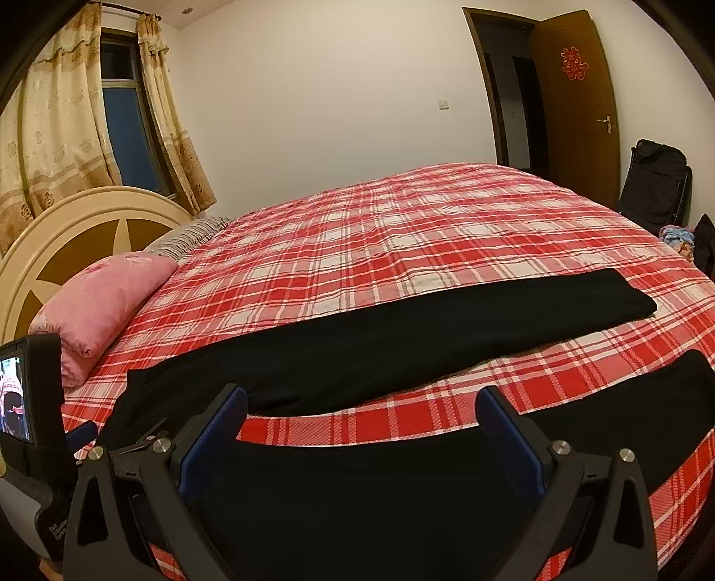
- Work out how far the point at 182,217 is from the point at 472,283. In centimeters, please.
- About 178.5 cm apart.
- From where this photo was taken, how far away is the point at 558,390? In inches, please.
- 8.3 in, roughly.
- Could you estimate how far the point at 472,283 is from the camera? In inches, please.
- Estimated at 15.4 in.
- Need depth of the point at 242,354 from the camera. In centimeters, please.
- About 37.2 cm.
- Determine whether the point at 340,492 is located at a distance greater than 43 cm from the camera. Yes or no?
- No
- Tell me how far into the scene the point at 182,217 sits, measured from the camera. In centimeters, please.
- The camera is 145.0 cm from the point at 182,217.
